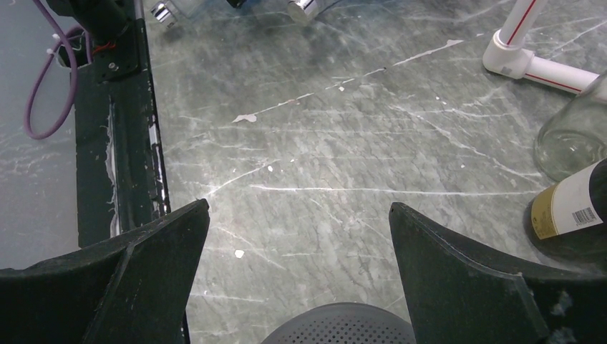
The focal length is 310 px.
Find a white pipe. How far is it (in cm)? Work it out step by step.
Position in the image: (567, 78)
Opposite edges: (557, 87), (564, 65)
Apparent span = sqrt((564 - 557)**2 + (87 - 65)**2) = 23 px
Actual span ~ 2.5 cm
Distance = focal length * actual span / apparent span = 310 * 2.5 / 23 = 33.7 cm
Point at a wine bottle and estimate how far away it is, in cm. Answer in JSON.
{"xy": [565, 213], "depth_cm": 25.3}
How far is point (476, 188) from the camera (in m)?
0.342
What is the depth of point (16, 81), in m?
0.498
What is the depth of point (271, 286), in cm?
33.4
